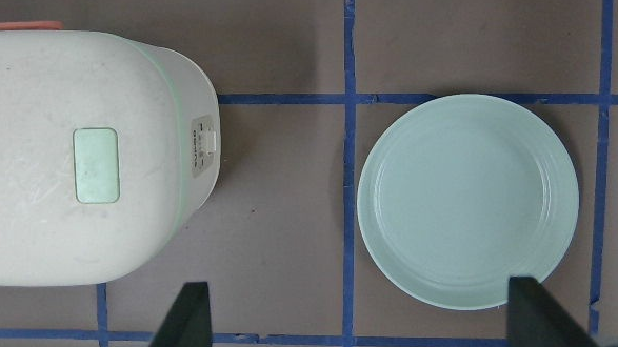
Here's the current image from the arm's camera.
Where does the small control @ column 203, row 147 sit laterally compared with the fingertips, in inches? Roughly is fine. 4 in left.
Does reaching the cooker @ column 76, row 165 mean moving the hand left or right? Left.
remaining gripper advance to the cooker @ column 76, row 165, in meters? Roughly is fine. 0.13 m.
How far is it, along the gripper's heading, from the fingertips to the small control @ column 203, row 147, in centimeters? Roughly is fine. 22 cm.
